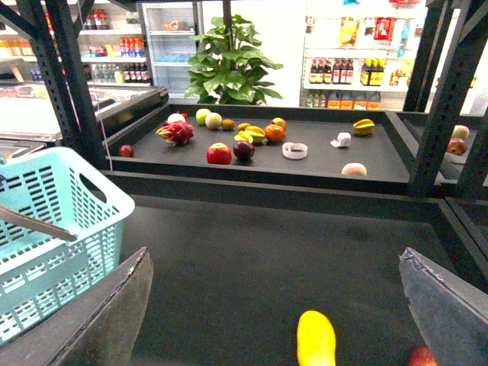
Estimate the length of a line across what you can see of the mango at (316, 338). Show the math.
Physical size ≈ 6.5 cm
Endpoints: (296, 338), (335, 338)
Apparent size = 335 − 296 = 39 px
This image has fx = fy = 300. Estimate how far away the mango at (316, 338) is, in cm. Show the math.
Distance from the camera = focal length × physical size ÷ apparent size = 300 × 6.5 ÷ 39 = 50.0 cm
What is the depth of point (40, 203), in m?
0.65
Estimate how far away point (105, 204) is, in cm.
54.6
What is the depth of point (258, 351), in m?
0.52
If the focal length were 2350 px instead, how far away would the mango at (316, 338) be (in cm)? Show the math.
Distance from the camera = focal length × physical size ÷ apparent size = 2350 × 6.5 ÷ 39 = 391.7 cm
